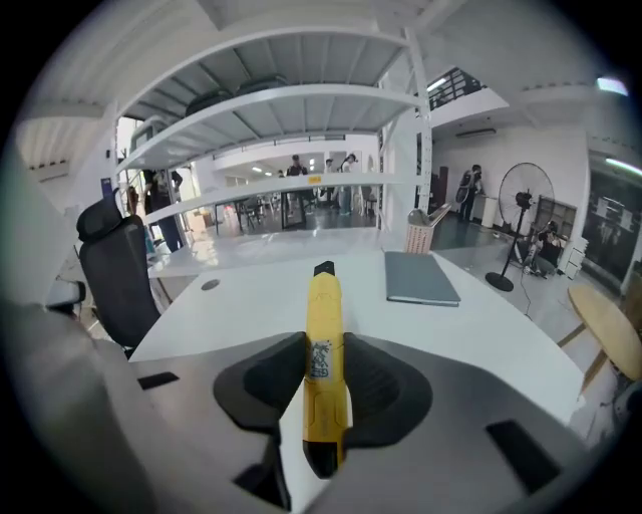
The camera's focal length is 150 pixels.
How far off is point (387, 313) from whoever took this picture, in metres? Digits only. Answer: 0.259
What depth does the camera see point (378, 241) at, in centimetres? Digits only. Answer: 108.6
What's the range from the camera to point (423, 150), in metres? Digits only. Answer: 0.600
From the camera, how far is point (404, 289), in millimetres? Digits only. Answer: 299
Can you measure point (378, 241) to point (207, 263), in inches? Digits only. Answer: 47.5
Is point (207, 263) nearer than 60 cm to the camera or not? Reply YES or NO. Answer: NO
